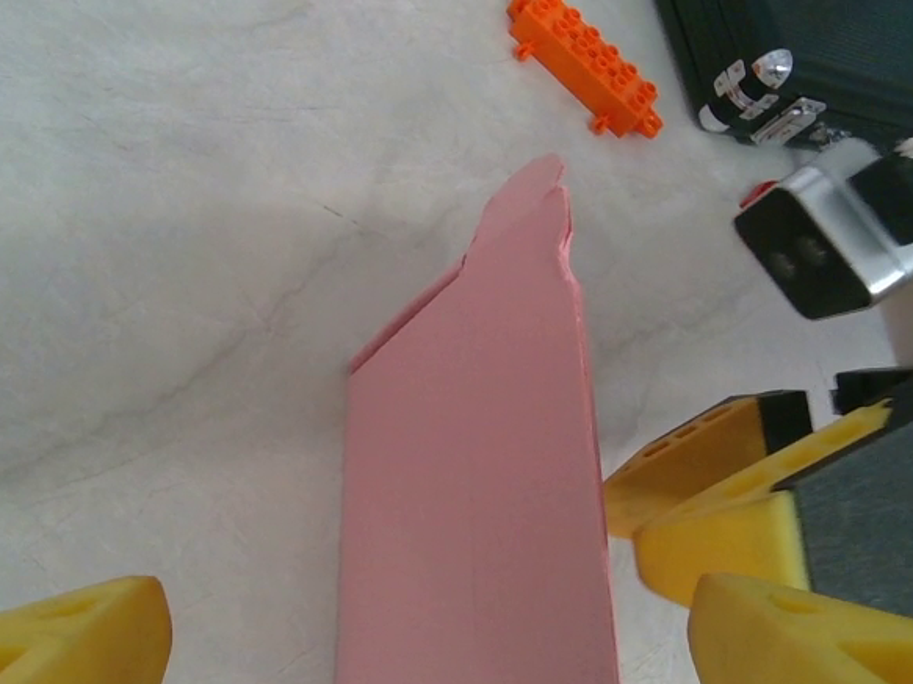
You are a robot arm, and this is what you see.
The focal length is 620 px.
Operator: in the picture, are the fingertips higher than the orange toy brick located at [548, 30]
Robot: no
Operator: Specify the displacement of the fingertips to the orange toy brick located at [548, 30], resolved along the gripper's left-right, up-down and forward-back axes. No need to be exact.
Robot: right 7 cm, up 10 cm and forward 35 cm
